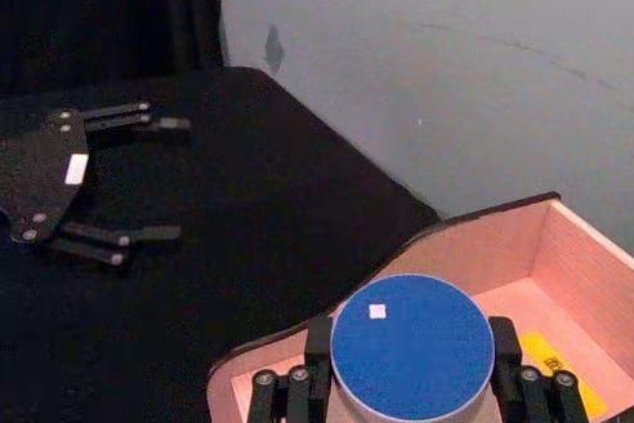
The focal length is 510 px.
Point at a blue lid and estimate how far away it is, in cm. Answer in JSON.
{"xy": [411, 342], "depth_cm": 14.2}
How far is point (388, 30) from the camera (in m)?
0.484
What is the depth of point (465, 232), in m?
0.252
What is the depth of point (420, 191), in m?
0.513
